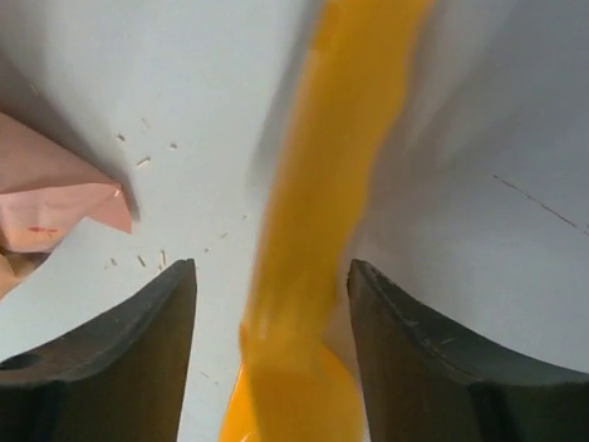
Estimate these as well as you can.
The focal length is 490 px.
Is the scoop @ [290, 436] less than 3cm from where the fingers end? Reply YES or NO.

NO

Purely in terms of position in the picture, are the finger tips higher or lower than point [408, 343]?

higher

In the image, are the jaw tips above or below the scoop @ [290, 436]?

above

